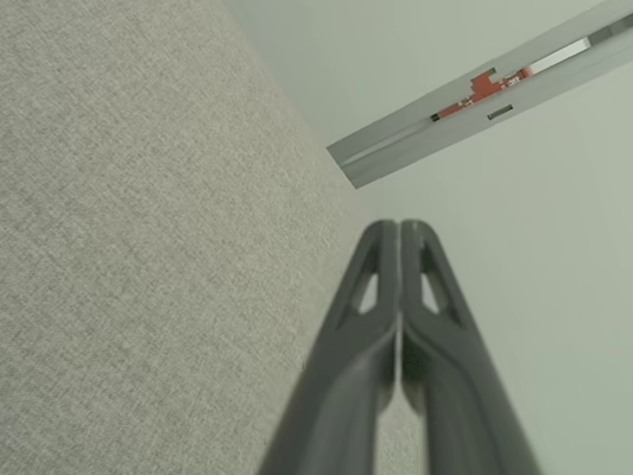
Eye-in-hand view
Is pixel [335, 139] nearer the camera than pixel [247, 347] is? -> no
What's the distance from my viewpoint to pixel [551, 216], in centimeters? Digits only. -> 80.7
Checking: how far is pixel [502, 340] from pixel [539, 355], in centimeters? Digits only. -> 7.4
the depth at pixel [214, 382], in centimeters? Digits only. -> 25.7
I want to know how far pixel [39, 140] is from the camera. (Unit: centimeters) Digits only. -> 23.0
